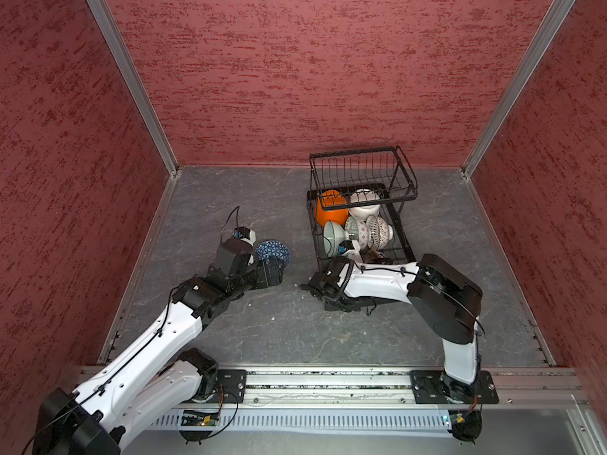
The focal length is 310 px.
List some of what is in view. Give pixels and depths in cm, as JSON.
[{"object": "white lattice patterned bowl", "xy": [379, 231], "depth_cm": 92.2}, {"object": "orange square bowl", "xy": [340, 217], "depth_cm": 100.3}, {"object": "black wire dish rack", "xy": [340, 181], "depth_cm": 92.7}, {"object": "aluminium base rail", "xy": [265, 386], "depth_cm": 76.4}, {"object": "perforated cable duct", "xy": [434, 419], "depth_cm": 71.8}]
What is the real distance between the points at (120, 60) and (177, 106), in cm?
20.4
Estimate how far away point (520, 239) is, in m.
0.98
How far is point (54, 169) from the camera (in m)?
0.69
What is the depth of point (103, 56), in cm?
86.1
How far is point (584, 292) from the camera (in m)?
0.75
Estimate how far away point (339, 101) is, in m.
1.03
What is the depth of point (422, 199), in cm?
114.1
